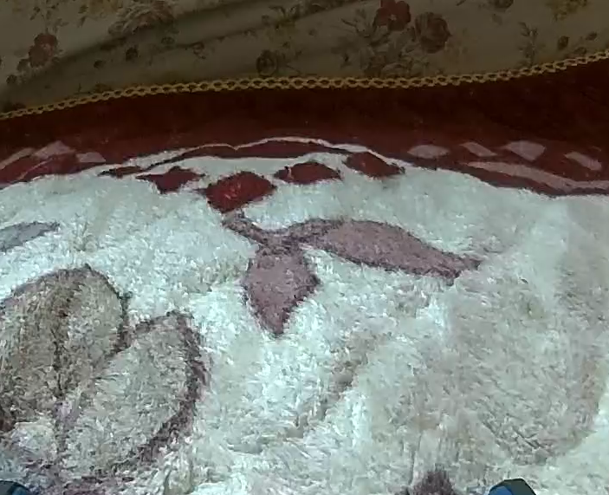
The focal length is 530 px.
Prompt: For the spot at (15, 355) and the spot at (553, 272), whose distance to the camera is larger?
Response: It's the spot at (553, 272).

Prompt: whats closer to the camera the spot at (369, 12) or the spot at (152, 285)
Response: Pretty sure it's the spot at (152, 285).

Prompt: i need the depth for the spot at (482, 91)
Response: Maybe 0.307 metres.

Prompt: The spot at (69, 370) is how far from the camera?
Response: About 0.127 metres from the camera.

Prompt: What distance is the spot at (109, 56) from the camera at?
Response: Approximately 0.309 metres.

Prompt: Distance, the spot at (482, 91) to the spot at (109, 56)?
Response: That's roughly 0.229 metres.

